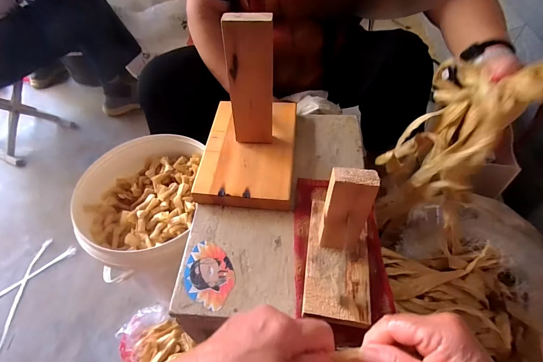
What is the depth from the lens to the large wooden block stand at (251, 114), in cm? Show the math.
Opposite edges: (258, 13), (241, 207)
Physical span parallel to the image plane ≈ 27.0 cm
Span in the image = √((258 - 241)² + (207 - 13)²) = 195 px
Focal length ≈ 300 px
Distance = focal length × physical span / span in the image = 300 × 27.0 / 195 = 41.5 cm
